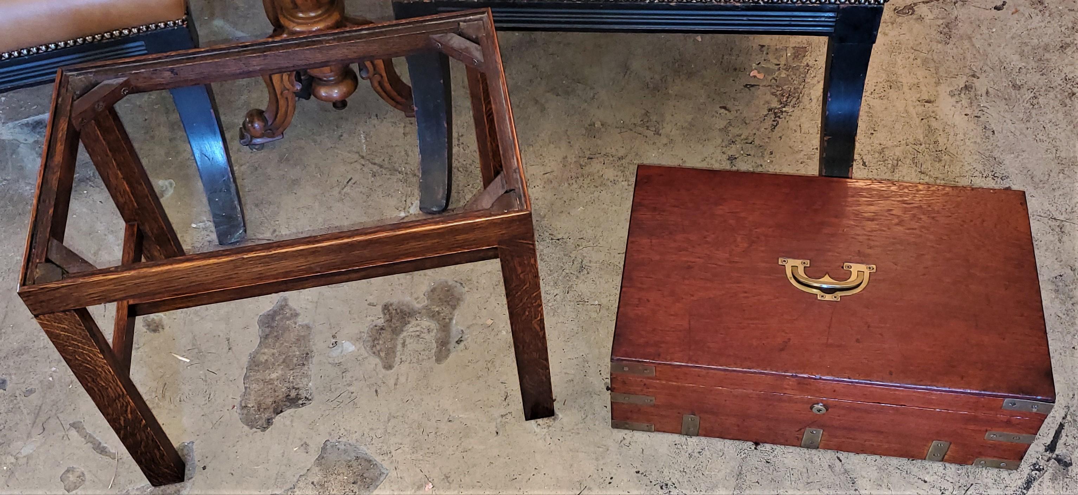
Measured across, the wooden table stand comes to 54 cm.
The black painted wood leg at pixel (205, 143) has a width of 4 cm.
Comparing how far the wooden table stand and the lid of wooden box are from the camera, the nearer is the wooden table stand.
